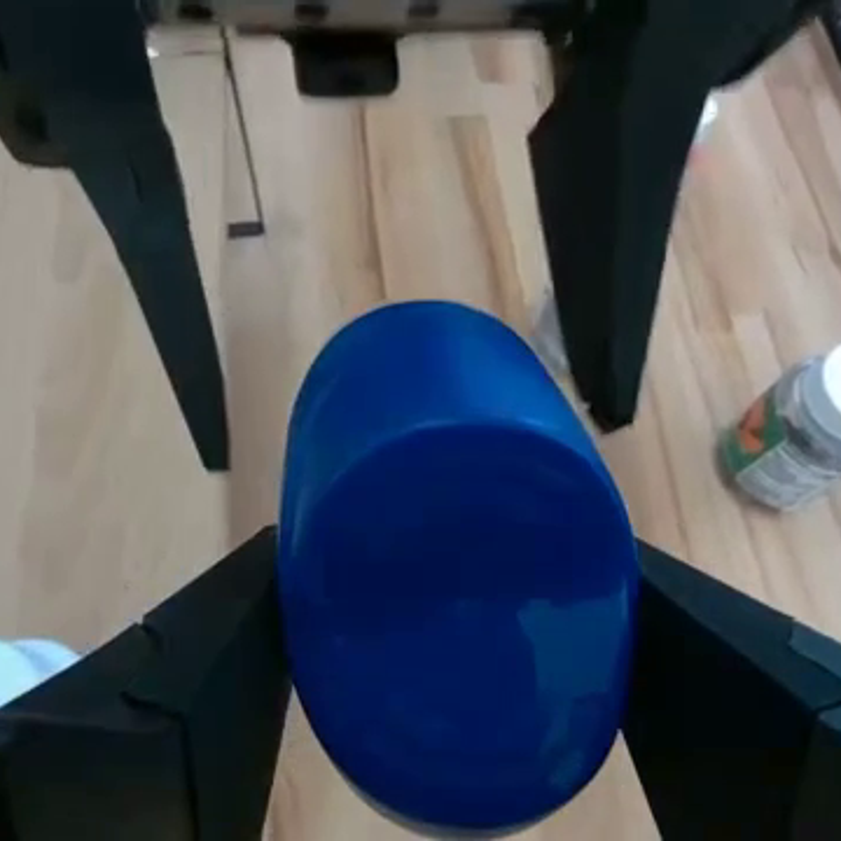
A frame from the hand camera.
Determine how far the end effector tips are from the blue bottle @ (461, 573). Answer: Around 31 mm, I'd say.
